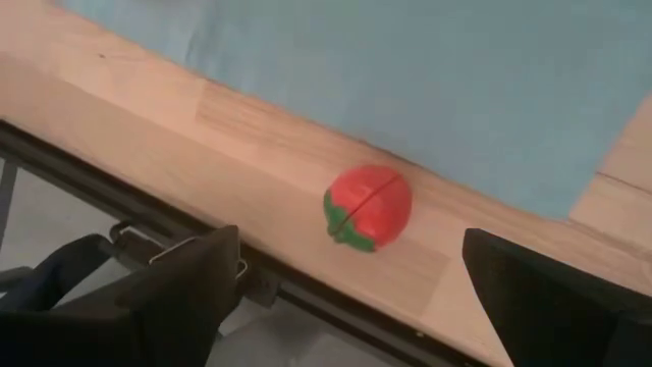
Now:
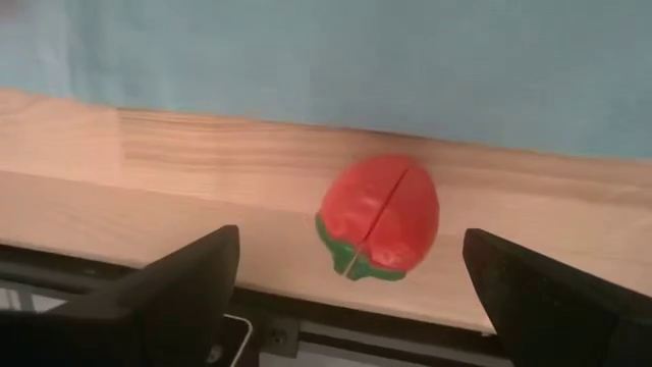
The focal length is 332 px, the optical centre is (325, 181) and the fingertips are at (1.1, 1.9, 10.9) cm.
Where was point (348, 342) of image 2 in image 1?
[312, 306]
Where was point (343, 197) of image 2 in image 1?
[348, 181]
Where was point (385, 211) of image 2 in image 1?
[374, 197]
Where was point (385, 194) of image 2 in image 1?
[377, 186]
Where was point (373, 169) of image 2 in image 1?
[373, 171]
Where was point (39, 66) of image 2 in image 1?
[168, 38]
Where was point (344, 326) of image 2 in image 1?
[312, 292]
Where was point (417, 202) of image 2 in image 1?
[397, 199]
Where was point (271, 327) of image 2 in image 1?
[259, 277]
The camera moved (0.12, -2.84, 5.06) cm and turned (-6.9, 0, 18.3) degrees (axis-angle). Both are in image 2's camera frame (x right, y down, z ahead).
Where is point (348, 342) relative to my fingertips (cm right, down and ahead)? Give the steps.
Same point in image 1: (312, 306)
Lens distortion: small
Without the rotation = (312, 306) rotated by (6.9, 0, -18.3) degrees = (345, 261)
Parallax in y = 261 - 342 = -81 px
Pixels from centre = 261 - 181 = 80 px
Depth = (focal length × move down - pixels from centre × move ahead) / parallax = (332 × (-2.84) - 80 × 5.06) / (-81) = (-942.88 - 404.8) / (-81) = -1347.68 / (-81) = 16.6 cm
Right of the camera = (x - centre x) × depth / focal length = (348 - 325) × 16.6 / 332 = 1.2 cm
Down from the camera = (y - centre y) × depth / focal length = (342 - 181) × 16.6 / 332 = 8.1 cm
From the fingertips = (right, down, depth) - fingertips = (1.2, 8.1, 16.6) - (1.1, 1.9, 10.9) = (0.1, 6.2, 5.7) cm
Would closing now pinch that exact spot? no
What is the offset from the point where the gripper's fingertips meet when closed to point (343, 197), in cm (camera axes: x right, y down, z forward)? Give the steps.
Same point in image 1: (348, 181)
Lens distortion: small
Without the rotation = (348, 181) rotated by (6.9, 0, -18.3) degrees = (341, 134)
Parallax in y = 134 - 197 = -63 px
Pixels from centre = 134 - 181 = -47 px
Depth = (focal length × move down - pixels from centre × move ahead) / parallax = (332 × (-2.84) - (-47) × 5.06) / (-63) = (-942.88 - (-237.82)) / (-63) = -705.06 / (-63) = 11.2 cm
Right of the camera = (x - centre x) × depth / focal length = (343 - 325) × 11.2 / 332 = 0.6 cm
Down from the camera = (y - centre y) × depth / focal length = (197 - 181) × 11.2 / 332 = 0.5 cm
From the fingertips = (right, down, depth) - fingertips = (0.6, 0.5, 11.2) - (1.1, 1.9, 10.9) = (-0.5, -1.4, 0.3) cm
Would closing now pinch that exact spot? maybe
